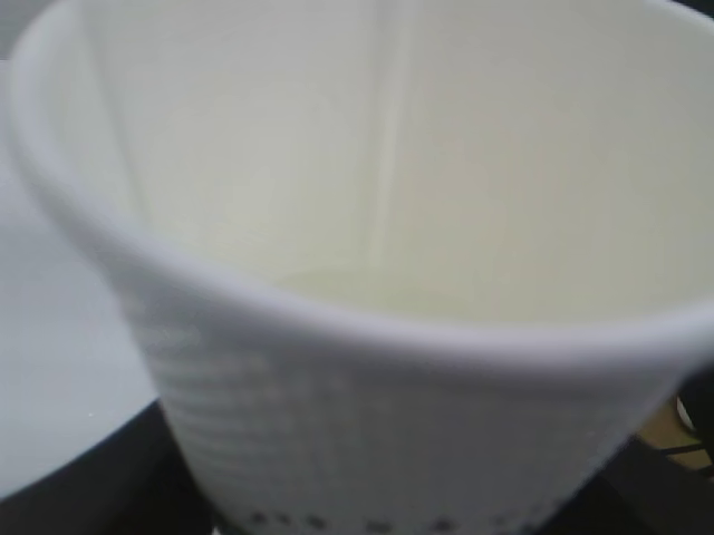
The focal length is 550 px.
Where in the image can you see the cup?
[379,424]

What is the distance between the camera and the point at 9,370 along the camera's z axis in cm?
21.7

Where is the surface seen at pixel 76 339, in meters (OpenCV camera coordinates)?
(-0.119, 0.038, 0.234)

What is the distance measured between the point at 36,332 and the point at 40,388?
1.24 inches

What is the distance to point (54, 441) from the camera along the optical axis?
196 mm

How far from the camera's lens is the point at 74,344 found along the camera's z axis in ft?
0.758

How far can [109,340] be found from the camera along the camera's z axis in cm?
23.5

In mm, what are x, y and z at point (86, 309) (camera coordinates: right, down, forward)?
(-121, 27, 248)

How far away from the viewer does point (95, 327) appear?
0.788ft

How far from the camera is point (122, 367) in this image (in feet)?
0.739

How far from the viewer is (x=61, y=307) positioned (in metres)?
0.247

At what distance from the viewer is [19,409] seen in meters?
0.204
